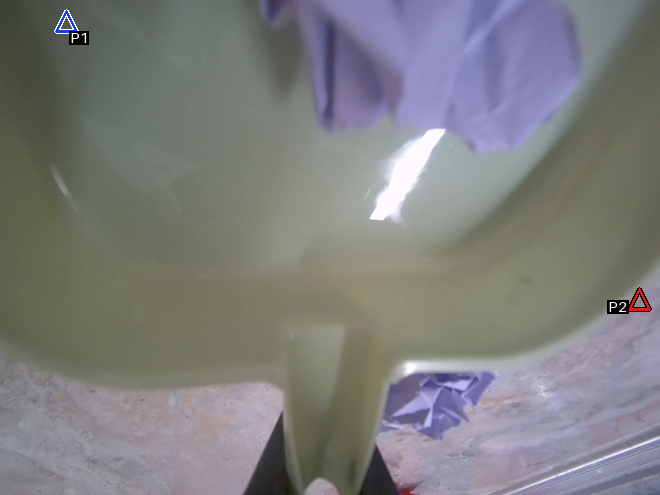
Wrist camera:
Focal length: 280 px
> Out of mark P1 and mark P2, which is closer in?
It looks like mark P1 is nearer.
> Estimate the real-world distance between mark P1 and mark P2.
That's roughly 17.0 cm.
